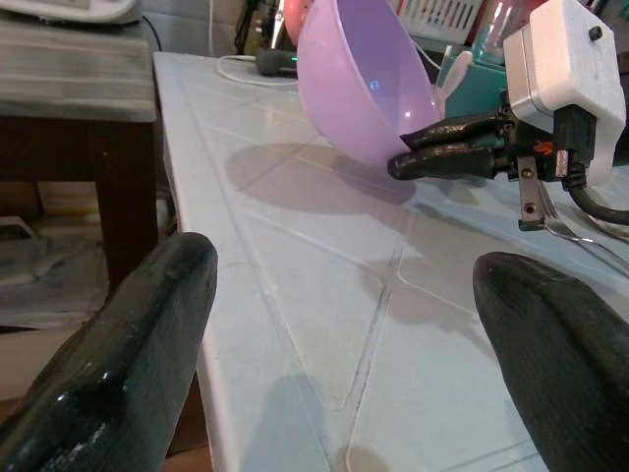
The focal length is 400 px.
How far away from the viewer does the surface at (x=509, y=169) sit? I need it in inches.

I'd say 8.7 in.

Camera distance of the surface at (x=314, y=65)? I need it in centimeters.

The depth is 23.3 cm.

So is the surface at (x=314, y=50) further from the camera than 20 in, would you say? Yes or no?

no

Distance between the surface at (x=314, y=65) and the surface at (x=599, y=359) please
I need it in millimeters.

~214 mm

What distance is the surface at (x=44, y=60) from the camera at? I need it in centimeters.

The depth is 44.5 cm.

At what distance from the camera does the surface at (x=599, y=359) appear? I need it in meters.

Close to 0.059 m.

